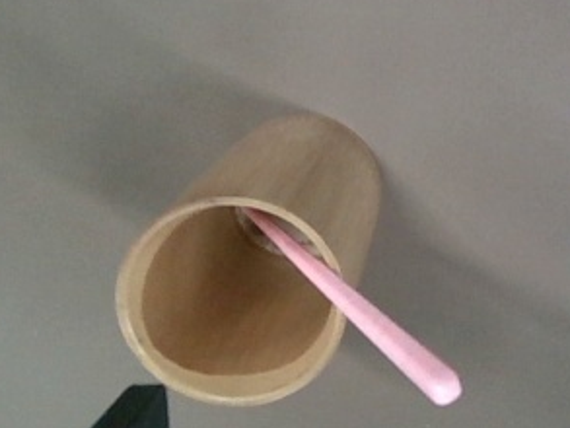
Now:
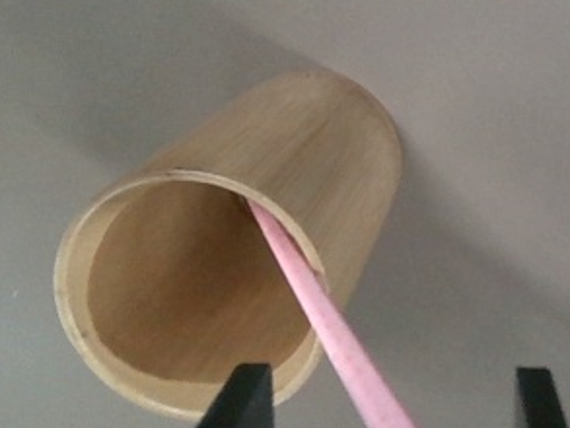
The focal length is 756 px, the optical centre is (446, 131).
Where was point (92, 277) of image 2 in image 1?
[143, 293]
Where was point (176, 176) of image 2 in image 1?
[218, 201]
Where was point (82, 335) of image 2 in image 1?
[139, 341]
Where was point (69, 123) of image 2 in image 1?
[84, 173]
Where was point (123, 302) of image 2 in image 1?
[166, 314]
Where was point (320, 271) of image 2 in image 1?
[337, 270]
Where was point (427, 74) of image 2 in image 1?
[399, 111]
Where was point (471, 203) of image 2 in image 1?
[443, 218]
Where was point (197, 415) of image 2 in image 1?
[238, 400]
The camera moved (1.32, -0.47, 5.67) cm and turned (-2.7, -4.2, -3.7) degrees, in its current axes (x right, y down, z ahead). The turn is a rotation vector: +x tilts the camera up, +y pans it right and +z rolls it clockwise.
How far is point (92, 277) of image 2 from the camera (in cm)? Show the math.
In image 1: (143, 293)
Lens distortion: small
With the camera's turn undone = (143, 293) rotated by (2.7, 4.2, 3.7) degrees = (199, 235)
Parallax in x = 199 - 92 = 107 px
Pixels from centre = 199 - 446 = -247 px
Depth = (focal length * move right - pixels from centre * move ahead) / parallax = (756 * 1.32 - (-247) * 5.67) / 107 = (997.92 - (-1400.49)) / 107 = 2398.41 / 107 = 22.4 cm
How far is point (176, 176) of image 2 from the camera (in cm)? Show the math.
In image 1: (218, 201)
Lens distortion: small
With the camera's turn undone = (218, 201) rotated by (2.7, 4.2, 3.7) degrees = (275, 151)
Parallax in x = 275 - 176 = 99 px
Pixels from centre = 275 - 446 = -171 px
Depth = (focal length * move right - pixels from centre * move ahead) / parallax = (756 * 1.32 - (-171) * 5.67) / 99 = (997.92 - (-969.57)) / 99 = 1967.49 / 99 = 19.9 cm
